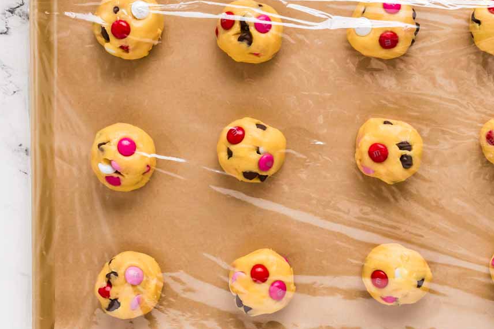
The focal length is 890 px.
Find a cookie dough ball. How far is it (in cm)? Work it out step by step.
Location: (128, 25)
Edge pixels: (94, 23), (163, 27)
Span in pixels = √((163 − 94)² + (27 − 23)²) = 69 px
Physical span ≈ 5.0 cm
Distance = focal length × physical span ÷ span in pixels = 890 × 5.0 ÷ 69 = 64.5 cm
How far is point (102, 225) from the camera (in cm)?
67.0
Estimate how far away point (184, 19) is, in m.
0.66
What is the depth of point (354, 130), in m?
0.67
